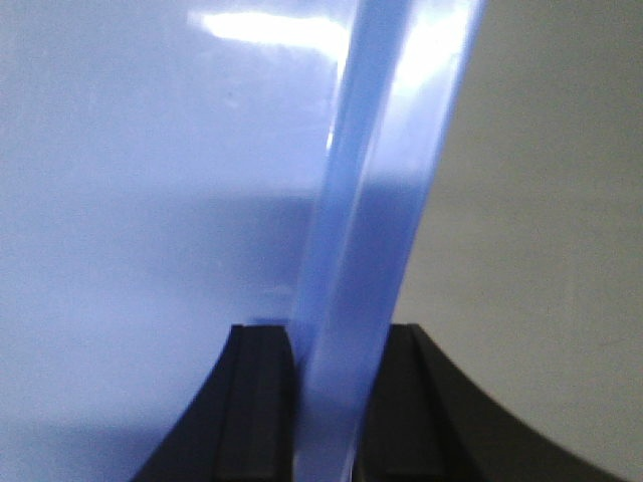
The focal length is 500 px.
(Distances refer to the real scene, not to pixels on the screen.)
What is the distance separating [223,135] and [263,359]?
0.221 ft

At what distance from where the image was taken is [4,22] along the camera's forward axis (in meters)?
0.130

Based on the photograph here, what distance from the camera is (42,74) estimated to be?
0.134 m

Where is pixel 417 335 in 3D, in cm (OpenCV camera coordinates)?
(1.9, 2.3, 10.0)

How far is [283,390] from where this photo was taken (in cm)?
8.9

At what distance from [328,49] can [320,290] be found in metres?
0.062

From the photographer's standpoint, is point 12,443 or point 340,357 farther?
point 12,443

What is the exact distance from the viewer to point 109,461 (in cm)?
15.9

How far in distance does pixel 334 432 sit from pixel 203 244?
0.235 feet

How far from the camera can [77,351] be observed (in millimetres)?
152

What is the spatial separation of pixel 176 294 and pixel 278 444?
0.084 metres

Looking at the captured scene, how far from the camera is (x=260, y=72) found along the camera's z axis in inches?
5.17

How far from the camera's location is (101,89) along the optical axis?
13.4cm

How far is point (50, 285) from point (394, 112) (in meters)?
0.116

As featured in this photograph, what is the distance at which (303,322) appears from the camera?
12.3cm

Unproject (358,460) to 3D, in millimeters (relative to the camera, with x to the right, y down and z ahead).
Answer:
(6, 37, 78)

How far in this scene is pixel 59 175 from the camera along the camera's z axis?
0.140 meters

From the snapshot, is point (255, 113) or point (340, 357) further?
point (255, 113)

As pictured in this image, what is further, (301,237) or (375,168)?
(301,237)

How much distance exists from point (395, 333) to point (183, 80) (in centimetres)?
8.6

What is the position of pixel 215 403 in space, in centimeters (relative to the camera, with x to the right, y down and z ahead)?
(-1.8, 3.0, 8.3)
